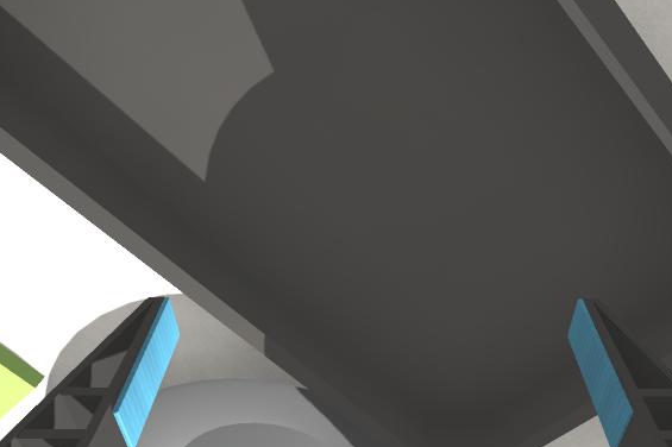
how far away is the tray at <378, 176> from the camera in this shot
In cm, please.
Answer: About 18.3 cm from the camera.
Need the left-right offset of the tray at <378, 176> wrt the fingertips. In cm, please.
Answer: About 0.1 cm to the right, I think.
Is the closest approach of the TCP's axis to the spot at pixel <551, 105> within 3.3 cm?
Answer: no
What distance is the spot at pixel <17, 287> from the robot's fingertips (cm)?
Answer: I'd put it at 17.3 cm.
